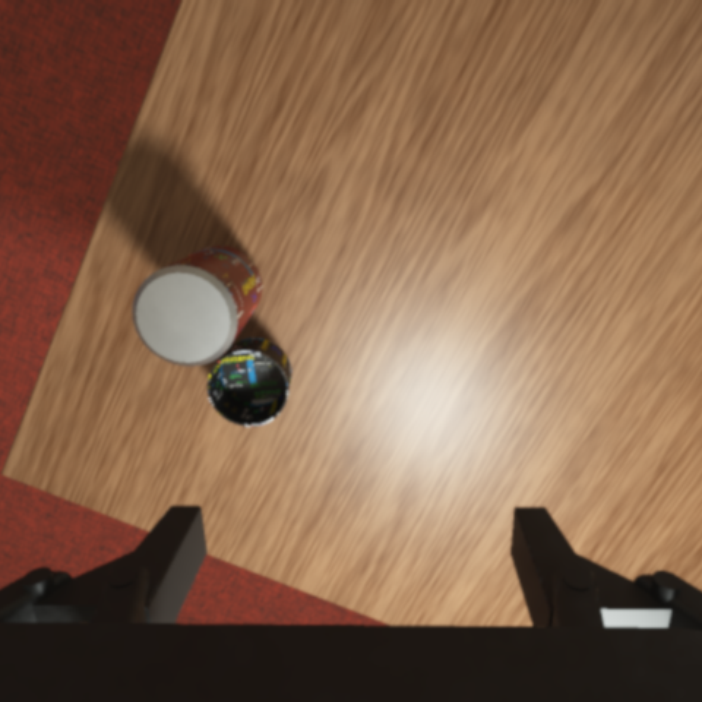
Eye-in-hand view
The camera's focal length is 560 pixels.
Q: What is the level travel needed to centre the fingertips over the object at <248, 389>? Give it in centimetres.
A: 11.9 centimeters
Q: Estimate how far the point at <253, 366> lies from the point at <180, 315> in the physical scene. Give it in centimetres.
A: 14.2 centimeters
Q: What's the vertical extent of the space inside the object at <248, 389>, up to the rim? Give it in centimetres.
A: 4.2 centimeters
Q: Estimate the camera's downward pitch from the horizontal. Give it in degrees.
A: 73°
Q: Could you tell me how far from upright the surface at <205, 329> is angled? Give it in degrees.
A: 90°
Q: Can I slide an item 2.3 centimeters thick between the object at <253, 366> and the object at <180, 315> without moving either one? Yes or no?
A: no
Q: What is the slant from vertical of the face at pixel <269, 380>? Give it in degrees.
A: 90°
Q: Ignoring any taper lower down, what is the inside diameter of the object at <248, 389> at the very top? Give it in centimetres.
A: 6.3 centimeters
